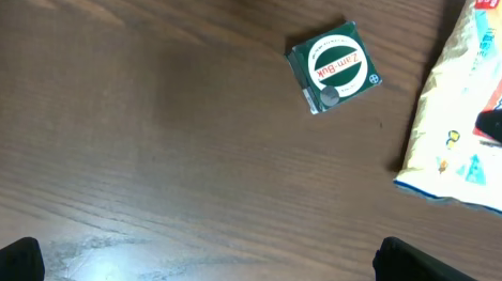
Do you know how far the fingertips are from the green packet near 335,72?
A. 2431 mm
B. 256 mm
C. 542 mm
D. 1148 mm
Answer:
B
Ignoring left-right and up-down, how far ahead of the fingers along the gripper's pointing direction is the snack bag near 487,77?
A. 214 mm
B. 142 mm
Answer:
A
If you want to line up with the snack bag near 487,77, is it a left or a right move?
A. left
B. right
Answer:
B
